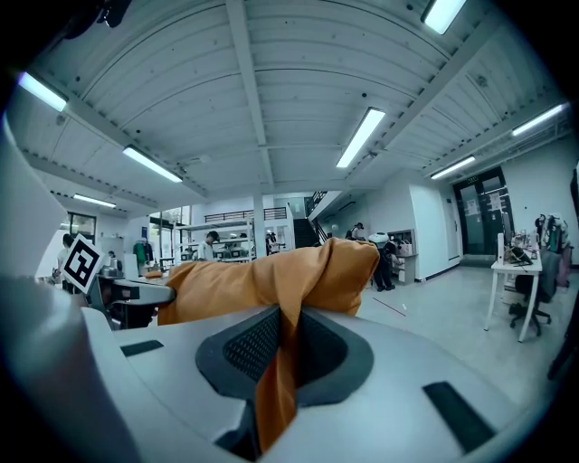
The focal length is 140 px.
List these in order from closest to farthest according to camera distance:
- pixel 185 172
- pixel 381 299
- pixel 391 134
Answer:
pixel 391 134 < pixel 185 172 < pixel 381 299

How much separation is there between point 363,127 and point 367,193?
3.560 m

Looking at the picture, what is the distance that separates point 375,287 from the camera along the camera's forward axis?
2.912 meters

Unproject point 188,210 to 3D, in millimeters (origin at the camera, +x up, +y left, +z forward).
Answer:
(1542, 6081, 6975)

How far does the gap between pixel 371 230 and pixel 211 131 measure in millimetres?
4915

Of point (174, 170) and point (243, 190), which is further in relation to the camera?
point (243, 190)

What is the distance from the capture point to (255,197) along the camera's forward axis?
3371 millimetres

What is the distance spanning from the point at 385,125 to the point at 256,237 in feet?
11.190

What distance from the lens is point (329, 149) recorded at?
222.0 cm

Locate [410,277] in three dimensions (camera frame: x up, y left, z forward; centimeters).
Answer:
(-98.4, -285.9, 257.2)

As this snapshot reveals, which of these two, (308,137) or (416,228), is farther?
(416,228)

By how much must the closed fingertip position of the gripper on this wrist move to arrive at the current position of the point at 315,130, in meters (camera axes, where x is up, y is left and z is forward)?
(1.651, -0.381, 1.644)

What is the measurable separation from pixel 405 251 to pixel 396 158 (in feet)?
7.106

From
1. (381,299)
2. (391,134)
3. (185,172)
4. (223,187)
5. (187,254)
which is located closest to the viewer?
(391,134)

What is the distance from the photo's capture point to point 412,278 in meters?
2.569

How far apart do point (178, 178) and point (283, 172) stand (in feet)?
7.012

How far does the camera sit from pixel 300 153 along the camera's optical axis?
2.299 m

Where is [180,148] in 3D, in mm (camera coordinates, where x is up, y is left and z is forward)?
(1418, 1785, 1631)

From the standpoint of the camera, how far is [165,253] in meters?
5.208

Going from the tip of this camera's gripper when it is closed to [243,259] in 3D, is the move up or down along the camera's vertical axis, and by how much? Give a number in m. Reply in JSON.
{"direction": "down", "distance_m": 0.446}

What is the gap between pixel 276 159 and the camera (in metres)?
2.440

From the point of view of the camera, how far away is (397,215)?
3.116 meters

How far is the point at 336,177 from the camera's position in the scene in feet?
10.990

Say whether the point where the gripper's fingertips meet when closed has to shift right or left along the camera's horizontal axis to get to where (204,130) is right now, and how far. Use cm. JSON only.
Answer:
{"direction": "left", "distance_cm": 119.6}

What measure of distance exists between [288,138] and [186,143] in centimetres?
160.7

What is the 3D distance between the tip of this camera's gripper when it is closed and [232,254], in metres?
3.187

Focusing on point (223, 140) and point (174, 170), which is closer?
point (223, 140)
